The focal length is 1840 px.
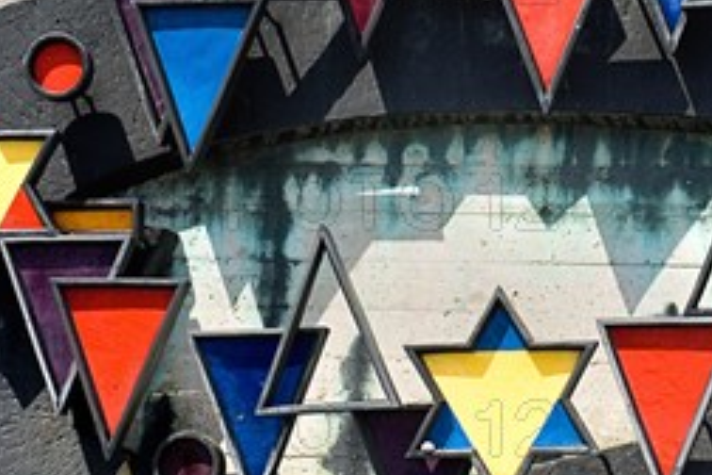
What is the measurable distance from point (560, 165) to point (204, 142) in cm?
126

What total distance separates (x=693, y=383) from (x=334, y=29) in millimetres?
1726

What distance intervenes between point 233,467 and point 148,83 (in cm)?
134

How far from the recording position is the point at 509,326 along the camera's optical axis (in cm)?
602

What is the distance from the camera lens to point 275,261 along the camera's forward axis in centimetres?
650

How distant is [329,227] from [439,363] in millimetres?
747

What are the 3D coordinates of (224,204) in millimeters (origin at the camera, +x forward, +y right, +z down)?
(6521, -462, -114)

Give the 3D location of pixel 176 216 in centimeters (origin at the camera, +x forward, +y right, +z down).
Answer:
(652, -63, -7)

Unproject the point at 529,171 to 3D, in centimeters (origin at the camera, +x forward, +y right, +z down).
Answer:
(648, 61, -23)

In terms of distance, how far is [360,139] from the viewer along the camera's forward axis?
21.4 ft

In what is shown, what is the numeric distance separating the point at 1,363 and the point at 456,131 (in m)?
1.77

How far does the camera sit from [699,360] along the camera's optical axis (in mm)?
5920

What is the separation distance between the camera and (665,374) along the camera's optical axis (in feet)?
19.5

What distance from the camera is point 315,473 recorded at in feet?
21.0

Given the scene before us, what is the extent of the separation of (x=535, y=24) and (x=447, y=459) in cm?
149

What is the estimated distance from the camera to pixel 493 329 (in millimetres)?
6030

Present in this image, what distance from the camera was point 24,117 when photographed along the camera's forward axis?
21.2 ft

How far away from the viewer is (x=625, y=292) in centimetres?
639
